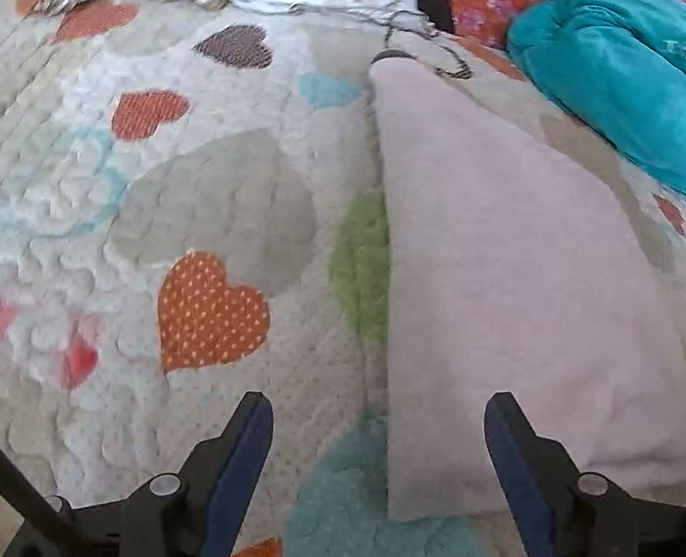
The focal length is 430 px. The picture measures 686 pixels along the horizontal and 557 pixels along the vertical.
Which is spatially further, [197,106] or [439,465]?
[197,106]

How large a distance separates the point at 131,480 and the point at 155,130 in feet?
0.71

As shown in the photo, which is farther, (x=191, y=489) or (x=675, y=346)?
(x=675, y=346)

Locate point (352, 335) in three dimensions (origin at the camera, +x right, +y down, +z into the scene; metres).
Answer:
(0.004, 0.027, 0.198)

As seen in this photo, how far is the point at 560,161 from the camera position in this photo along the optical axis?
0.28m

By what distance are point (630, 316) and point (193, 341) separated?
0.23 meters

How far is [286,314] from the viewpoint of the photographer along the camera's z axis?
0.20 metres

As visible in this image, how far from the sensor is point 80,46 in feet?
0.93

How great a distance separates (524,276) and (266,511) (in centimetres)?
15.7

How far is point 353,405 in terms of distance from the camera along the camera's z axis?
17.8 cm

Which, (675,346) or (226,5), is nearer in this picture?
(675,346)

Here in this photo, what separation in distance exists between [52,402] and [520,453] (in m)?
0.17

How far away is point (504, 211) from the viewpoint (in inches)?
8.40

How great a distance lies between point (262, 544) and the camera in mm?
135

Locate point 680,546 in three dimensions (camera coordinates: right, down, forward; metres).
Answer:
(0.061, 0.050, 0.048)

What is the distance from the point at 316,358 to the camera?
0.614ft

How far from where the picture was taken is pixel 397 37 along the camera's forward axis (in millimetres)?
409

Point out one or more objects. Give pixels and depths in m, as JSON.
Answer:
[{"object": "heart-patterned quilt", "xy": [60, 212], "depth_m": 0.198}, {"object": "pale lilac garment", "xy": [517, 295], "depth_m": 0.186}]
